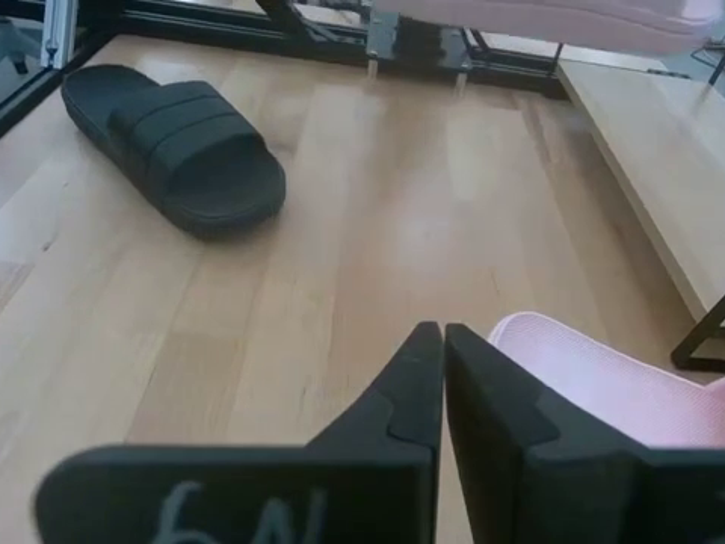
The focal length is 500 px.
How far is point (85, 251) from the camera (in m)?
0.32
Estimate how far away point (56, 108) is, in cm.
42.7
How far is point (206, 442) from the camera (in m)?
0.24
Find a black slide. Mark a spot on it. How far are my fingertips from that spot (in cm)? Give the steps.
Where the fingertips would meet: pixel (451, 350), depth ≈ 10.9 cm
Black slide: pixel (177, 142), depth ≈ 33.5 cm
Forward = object depth - fingertip depth = 33.5 - 10.9 = 22.6 cm
Right of the fingertips ≈ -16.5 cm
Down from the fingertips ≈ -10.2 cm
Distance = √(forward² + right² + down²) = √(22.6² + (-16.5)² + (-10.2)²) = 29.8 cm
